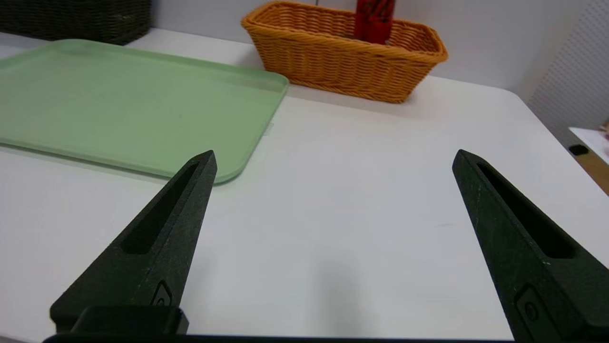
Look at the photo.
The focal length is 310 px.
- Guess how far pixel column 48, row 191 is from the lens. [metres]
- Maybe 0.253 m.
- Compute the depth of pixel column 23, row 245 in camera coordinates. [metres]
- Estimated at 0.212 m.
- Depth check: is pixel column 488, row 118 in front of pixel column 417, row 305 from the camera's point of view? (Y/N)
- N.
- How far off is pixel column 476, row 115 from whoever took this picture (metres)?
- It's 0.482 m away.
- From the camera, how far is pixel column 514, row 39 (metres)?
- Roughly 0.541 m.
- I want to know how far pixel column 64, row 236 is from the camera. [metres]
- Somewhere near 0.221 m.
